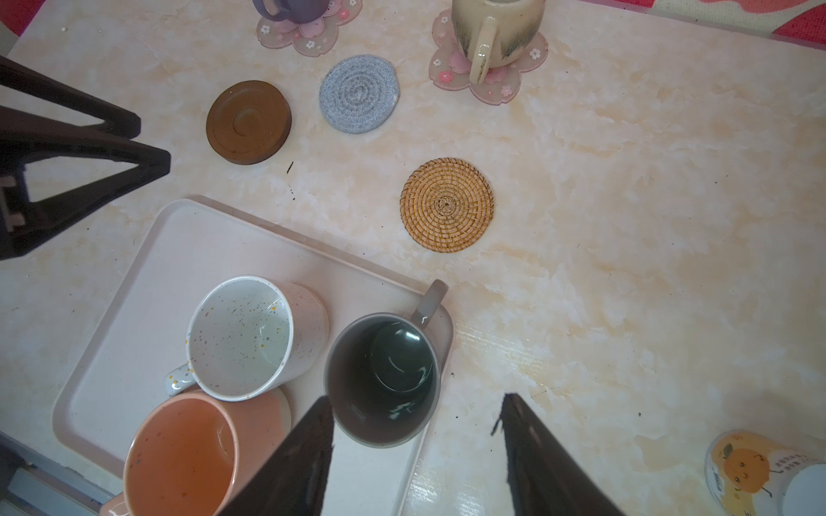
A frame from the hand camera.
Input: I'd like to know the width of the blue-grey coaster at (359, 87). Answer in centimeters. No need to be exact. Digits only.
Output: 10
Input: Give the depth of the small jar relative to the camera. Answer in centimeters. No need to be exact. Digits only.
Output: 23
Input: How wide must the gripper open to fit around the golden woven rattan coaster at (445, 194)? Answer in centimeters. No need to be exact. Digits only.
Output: 11
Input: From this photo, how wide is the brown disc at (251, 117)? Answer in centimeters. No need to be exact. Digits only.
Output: 11
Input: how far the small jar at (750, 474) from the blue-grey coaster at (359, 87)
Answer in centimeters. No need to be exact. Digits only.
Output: 52
